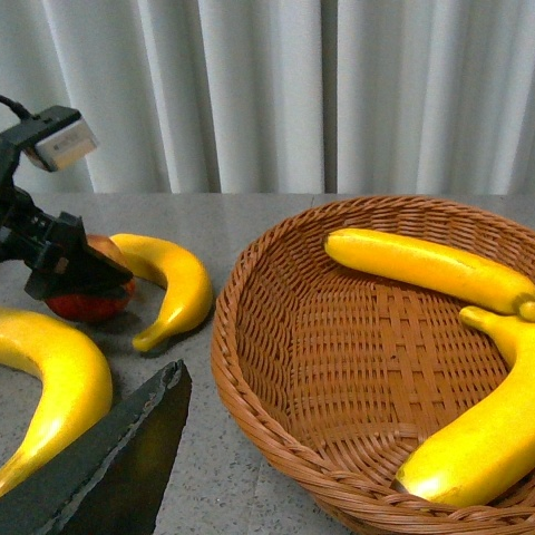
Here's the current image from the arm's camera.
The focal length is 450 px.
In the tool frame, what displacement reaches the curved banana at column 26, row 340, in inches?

8.4 left; 4.9 down; 6.5 forward

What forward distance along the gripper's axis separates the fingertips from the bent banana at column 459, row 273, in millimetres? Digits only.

235

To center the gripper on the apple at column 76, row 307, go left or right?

left

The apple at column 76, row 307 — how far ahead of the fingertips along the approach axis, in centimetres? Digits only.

20.8

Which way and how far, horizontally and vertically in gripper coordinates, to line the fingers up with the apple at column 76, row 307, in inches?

7.8 left; 5.0 down

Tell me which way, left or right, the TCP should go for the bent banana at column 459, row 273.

right

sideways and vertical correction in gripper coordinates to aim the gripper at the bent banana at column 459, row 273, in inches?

4.1 right; 4.3 down

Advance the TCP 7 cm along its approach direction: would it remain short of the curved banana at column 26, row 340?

Yes

